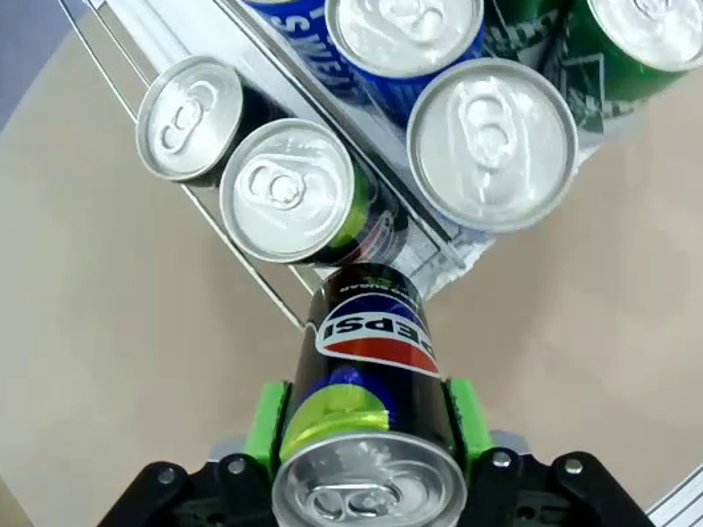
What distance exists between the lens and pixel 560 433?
0.270 meters

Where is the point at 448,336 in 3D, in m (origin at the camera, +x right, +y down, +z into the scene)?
(0.059, 0.044, 0.283)

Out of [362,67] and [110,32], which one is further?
[110,32]

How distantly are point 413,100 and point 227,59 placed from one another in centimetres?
19.7

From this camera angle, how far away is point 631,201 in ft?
0.829

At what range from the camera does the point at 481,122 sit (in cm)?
13.5

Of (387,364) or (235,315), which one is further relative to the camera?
(235,315)

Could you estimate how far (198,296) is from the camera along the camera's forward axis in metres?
0.320

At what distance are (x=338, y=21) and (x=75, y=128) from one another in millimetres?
301

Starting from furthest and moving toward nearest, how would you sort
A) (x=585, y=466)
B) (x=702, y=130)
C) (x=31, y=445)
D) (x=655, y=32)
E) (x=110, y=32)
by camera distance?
(x=31, y=445) > (x=110, y=32) > (x=702, y=130) > (x=655, y=32) > (x=585, y=466)

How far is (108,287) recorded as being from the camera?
0.339 metres

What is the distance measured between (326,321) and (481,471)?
0.074 m

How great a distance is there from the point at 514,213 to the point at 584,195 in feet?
0.510

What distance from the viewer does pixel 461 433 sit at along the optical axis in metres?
0.116

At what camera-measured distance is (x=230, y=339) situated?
0.316 m

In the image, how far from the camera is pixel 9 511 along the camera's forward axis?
1100mm

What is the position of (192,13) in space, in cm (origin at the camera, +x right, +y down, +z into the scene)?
(-12.0, -18.4, 30.6)

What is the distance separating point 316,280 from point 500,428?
14.9 cm

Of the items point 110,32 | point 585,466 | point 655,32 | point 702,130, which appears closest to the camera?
point 585,466

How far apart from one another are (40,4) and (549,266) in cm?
214.7

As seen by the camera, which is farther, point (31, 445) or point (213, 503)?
point (31, 445)

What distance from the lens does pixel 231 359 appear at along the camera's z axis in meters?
0.317

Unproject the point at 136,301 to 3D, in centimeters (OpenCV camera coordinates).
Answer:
(-16.2, 2.9, 33.3)
